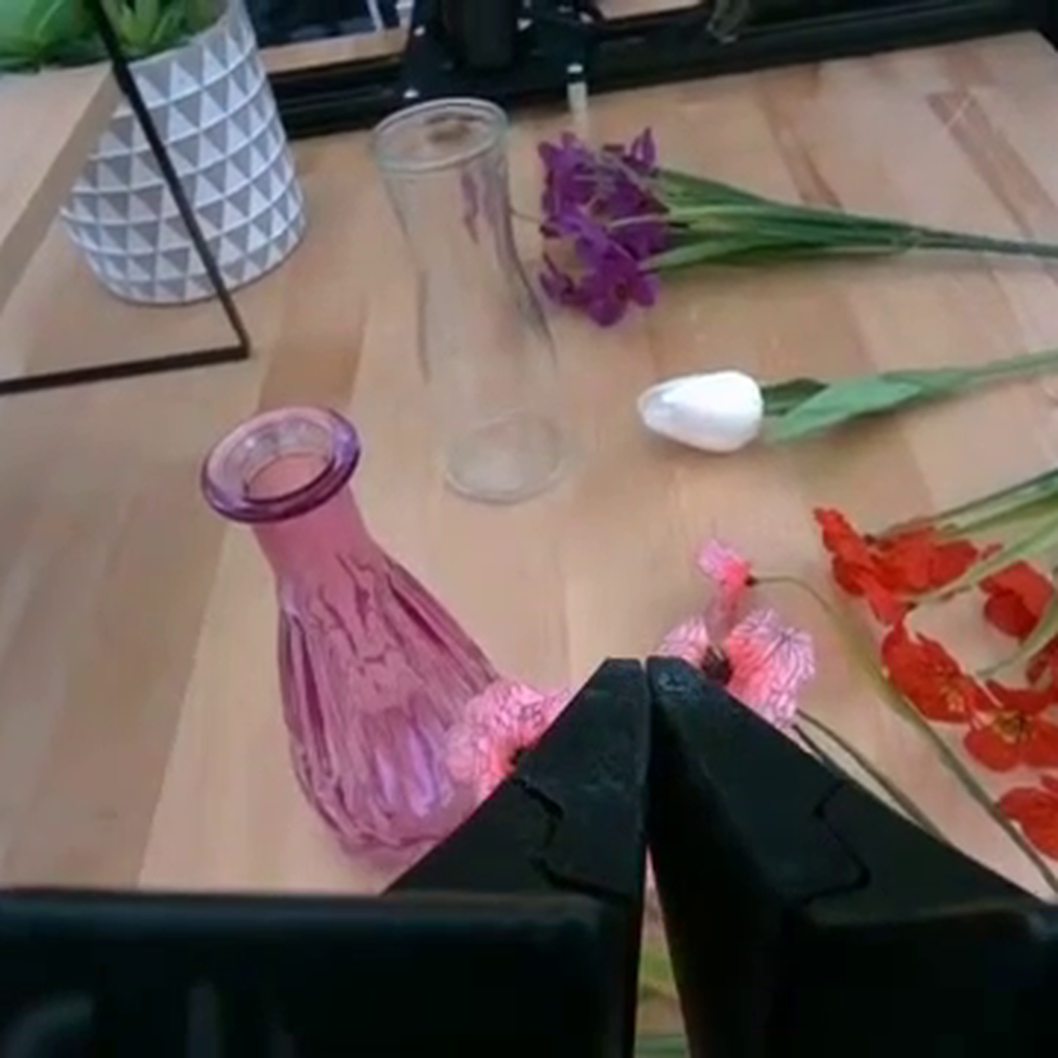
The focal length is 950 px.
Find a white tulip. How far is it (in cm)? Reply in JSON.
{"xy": [703, 409], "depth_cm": 37.4}
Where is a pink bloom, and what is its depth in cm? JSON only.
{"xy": [512, 709], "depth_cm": 21.5}
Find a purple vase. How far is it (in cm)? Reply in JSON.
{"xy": [383, 662], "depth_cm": 24.4}
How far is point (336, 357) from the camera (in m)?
0.483
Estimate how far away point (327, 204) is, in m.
0.592
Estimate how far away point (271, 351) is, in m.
0.493
